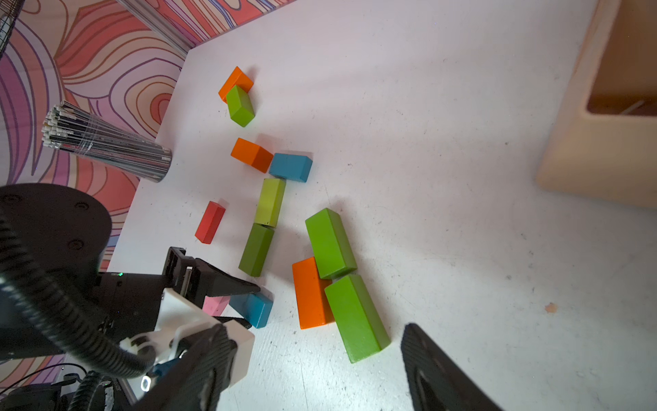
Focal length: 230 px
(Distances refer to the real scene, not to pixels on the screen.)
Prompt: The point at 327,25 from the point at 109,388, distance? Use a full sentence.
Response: Taking depth into account, the point at 327,25 and the point at 109,388 are 68.7 cm apart.

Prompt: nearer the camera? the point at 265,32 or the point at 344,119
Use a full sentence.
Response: Between the point at 265,32 and the point at 344,119, the one closer to the camera is the point at 344,119.

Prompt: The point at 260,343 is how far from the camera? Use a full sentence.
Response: The z-distance from the camera to the point at 260,343 is 27.6 cm.

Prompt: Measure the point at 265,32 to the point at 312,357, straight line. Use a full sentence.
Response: From the point at 265,32 to the point at 312,357 it is 53.0 cm.

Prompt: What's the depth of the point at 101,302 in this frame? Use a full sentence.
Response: The estimated depth of the point at 101,302 from the camera is 18.3 cm.

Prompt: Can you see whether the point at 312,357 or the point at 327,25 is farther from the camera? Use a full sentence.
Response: When the point at 312,357 and the point at 327,25 are compared by camera distance, the farther is the point at 327,25.

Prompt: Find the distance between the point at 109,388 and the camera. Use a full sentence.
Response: From the viewpoint of this photo, the point at 109,388 is 40.8 cm away.

